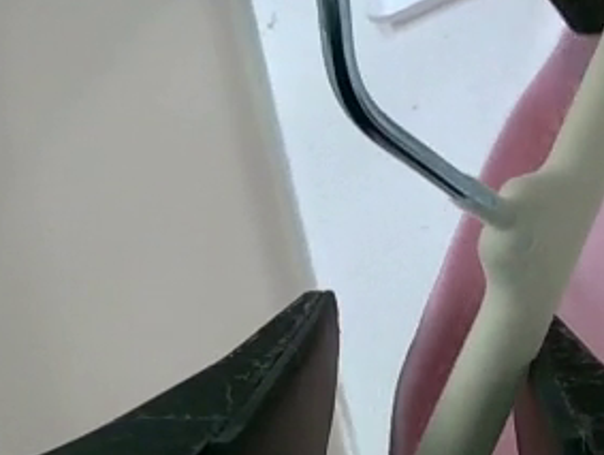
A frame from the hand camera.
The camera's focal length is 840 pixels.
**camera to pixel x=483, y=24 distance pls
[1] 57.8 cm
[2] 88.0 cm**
1

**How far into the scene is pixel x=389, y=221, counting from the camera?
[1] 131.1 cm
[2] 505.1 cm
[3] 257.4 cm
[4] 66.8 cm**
4

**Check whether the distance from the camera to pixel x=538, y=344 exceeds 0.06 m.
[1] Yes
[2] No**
1

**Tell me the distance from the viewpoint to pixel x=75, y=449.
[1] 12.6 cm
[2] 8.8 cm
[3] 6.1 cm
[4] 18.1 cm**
2

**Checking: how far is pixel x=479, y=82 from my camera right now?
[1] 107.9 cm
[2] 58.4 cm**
2

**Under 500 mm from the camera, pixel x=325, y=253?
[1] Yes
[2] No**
2

